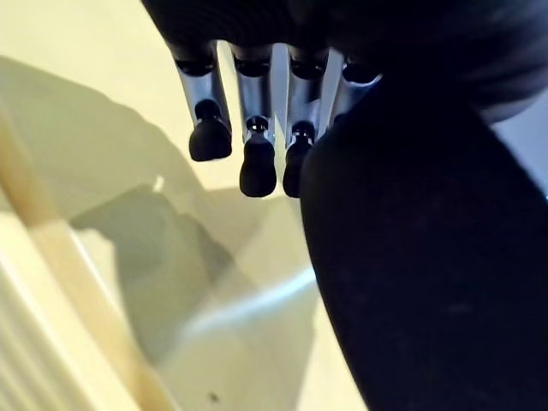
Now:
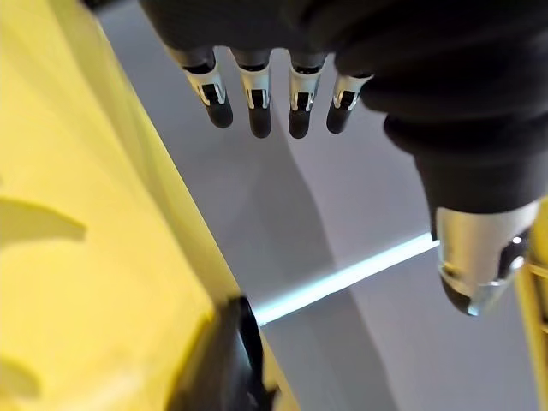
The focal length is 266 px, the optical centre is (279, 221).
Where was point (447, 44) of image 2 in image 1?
on the gripper
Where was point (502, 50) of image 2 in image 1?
on the gripper
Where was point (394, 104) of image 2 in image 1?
on the gripper
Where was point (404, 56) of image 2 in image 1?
on the gripper
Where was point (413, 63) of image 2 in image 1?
on the gripper
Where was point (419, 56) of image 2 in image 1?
on the gripper
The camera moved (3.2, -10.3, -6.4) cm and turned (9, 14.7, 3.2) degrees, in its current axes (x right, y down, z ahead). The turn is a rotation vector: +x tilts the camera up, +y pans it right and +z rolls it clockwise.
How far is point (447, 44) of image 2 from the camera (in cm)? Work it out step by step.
Match in image 1: it moves with the camera, so can't triangulate
Depth by eye ≈ 4.8 cm
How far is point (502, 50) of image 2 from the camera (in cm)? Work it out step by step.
Match in image 1: it moves with the camera, so can't triangulate
Depth by eye ≈ 4.8 cm
